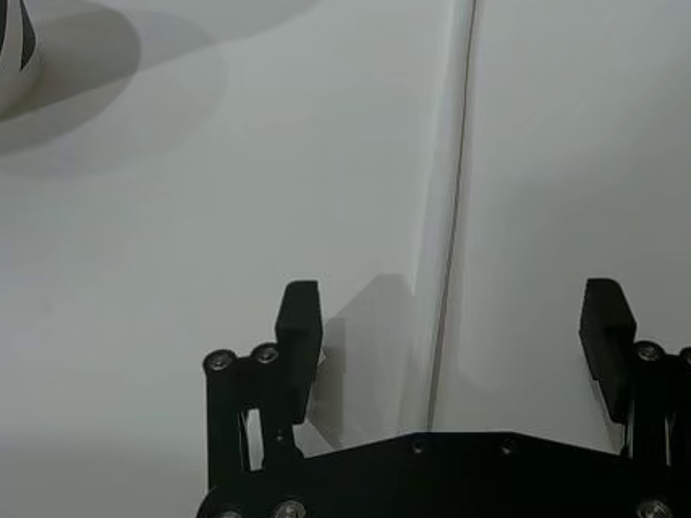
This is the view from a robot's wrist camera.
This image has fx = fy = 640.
Is the spot at 105,5 nearer than 100 millimetres to the camera or not? Yes or no?
Answer:
no
Is the spot at 342,165 nearer than 300 millimetres to the camera or not? Yes or no?
Answer:
yes
Is the spot at 476,517 nearer than 200 millimetres to the camera or not? Yes or no?
Answer:
yes
Is the spot at 131,407 nearer than 100 millimetres to the camera or not? Yes or no?
Answer:
no
Is the spot at 340,293 nearer than 500 millimetres to the camera or not? Yes or no?
Answer:
yes
Is the spot at 204,175 nearer than 100 millimetres to the camera or not? Yes or no?
Answer:
no
The spot at 191,253 is how far from the spot at 131,407 in mm?
Answer:
51
